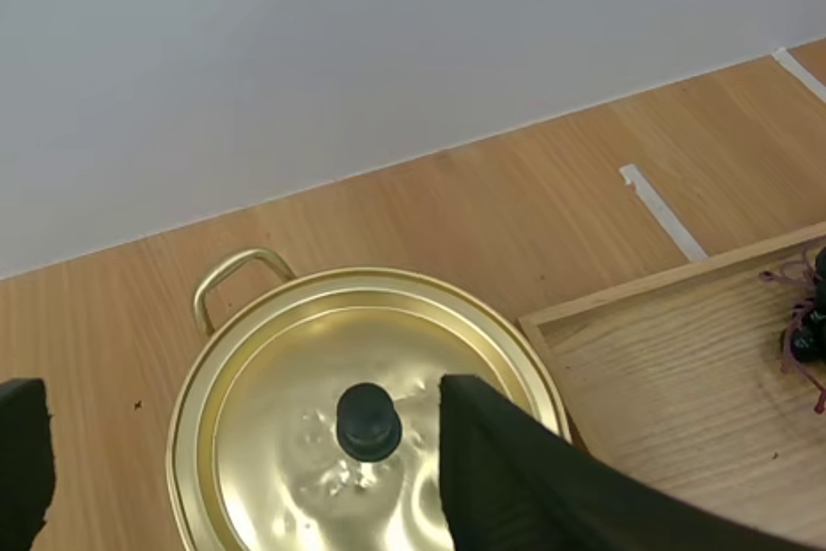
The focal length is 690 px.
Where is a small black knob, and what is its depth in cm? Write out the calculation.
Position in the image: (369, 429)
Opposite edges: (337, 422), (399, 422)
Apparent size = 399 - 337 = 62 px
Physical size ≈ 2.5 cm
Distance from the camera = focal length * physical size / apparent size = 690 * 2.5 / 62 = 27.8 cm
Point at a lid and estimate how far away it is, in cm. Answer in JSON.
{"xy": [302, 452], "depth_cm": 29.1}
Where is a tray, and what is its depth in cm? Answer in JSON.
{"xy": [665, 360], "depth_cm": 36.9}
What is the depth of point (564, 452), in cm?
8.2
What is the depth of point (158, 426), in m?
0.383
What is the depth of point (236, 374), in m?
0.321
